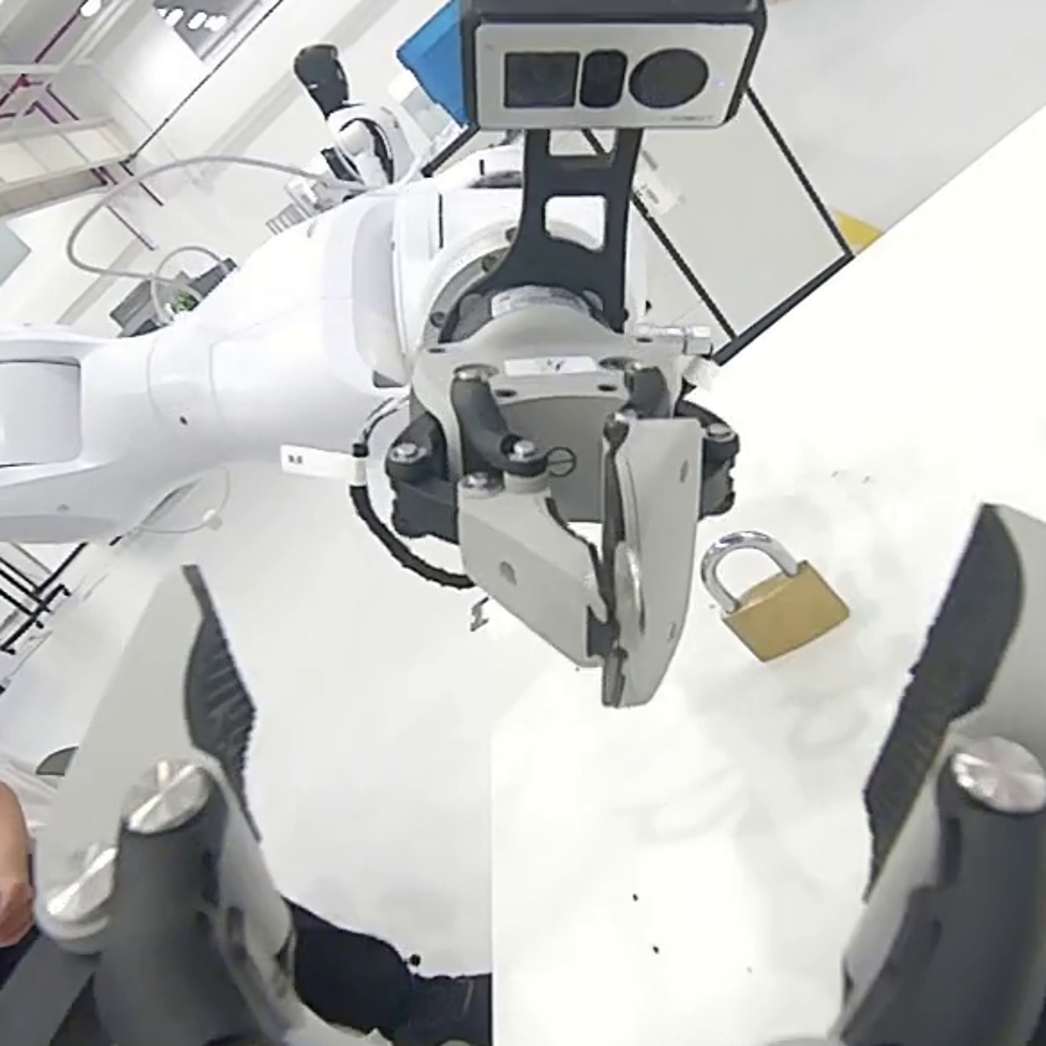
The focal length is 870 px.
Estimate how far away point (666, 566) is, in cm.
16.6
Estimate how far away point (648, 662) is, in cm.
16.5
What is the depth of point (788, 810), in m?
0.318
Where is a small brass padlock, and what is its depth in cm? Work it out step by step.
Location: (790, 603)
Endpoints: (728, 626), (800, 561)
Span in the image = sqrt((800 - 728)^2 + (626 - 561)^2) = 97 px
Actual span: about 4.1 cm
Distance = focal length * actual span / span in the image = 870 * 4.1 / 97 = 36.8 cm
